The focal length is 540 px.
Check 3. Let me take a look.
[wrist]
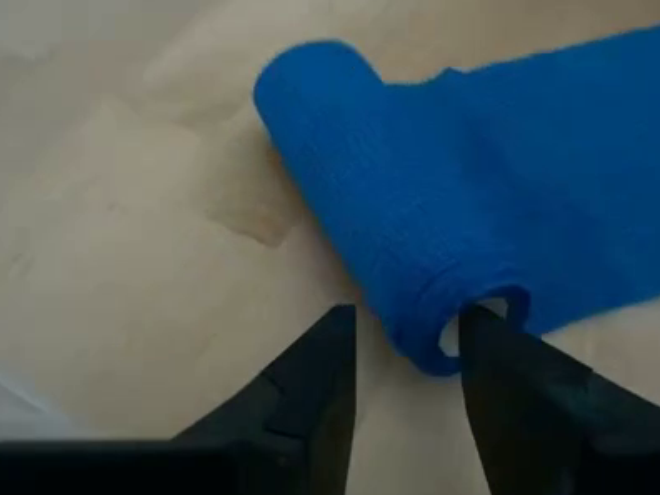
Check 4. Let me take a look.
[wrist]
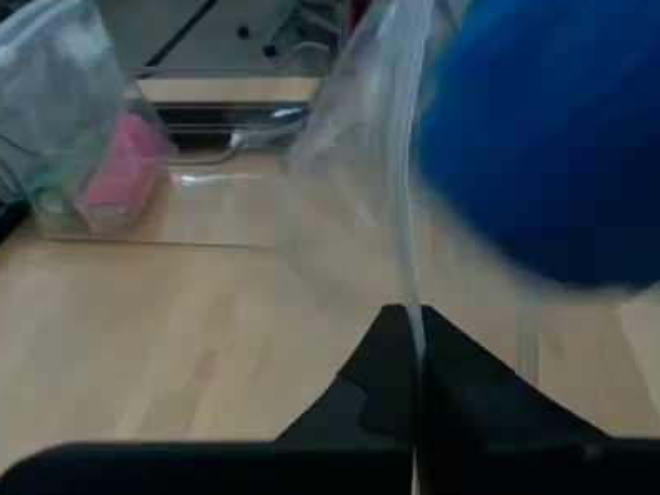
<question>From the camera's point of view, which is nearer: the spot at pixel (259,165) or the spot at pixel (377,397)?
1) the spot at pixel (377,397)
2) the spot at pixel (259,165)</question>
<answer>1) the spot at pixel (377,397)</answer>
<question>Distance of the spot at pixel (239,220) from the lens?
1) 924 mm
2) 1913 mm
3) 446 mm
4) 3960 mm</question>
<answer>3) 446 mm</answer>
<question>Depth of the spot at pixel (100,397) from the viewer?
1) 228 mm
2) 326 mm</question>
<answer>2) 326 mm</answer>
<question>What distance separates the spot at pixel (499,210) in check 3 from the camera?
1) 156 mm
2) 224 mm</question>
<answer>1) 156 mm</answer>
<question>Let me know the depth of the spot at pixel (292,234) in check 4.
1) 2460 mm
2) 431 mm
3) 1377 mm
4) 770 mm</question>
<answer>2) 431 mm</answer>
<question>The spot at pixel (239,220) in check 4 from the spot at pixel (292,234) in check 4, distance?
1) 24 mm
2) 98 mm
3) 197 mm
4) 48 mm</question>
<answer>4) 48 mm</answer>
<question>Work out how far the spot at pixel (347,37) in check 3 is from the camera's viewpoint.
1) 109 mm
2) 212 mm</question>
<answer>2) 212 mm</answer>
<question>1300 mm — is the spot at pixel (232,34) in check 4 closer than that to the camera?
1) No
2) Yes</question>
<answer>1) No</answer>
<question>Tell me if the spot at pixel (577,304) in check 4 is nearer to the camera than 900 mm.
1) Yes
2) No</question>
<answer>1) Yes</answer>
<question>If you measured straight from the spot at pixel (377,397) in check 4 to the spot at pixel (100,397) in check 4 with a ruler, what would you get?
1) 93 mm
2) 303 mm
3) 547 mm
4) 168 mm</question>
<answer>2) 303 mm</answer>
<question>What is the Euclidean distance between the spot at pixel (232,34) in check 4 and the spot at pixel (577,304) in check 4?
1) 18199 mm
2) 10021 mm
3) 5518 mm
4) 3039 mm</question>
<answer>4) 3039 mm</answer>
